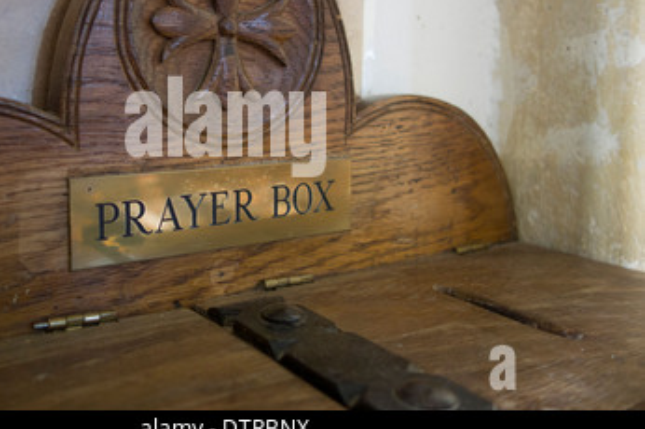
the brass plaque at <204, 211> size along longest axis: 0.124m
